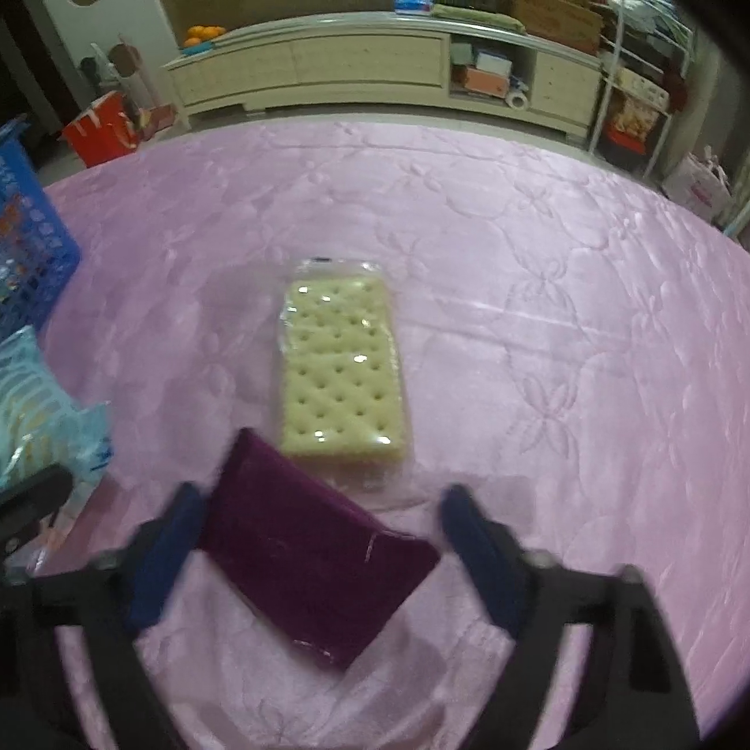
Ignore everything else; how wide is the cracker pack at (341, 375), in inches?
1.7 inches
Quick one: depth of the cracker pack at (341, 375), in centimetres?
12.2 centimetres
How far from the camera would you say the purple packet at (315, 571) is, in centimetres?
9.4 centimetres
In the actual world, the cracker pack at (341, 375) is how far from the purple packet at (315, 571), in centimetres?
6.5 centimetres
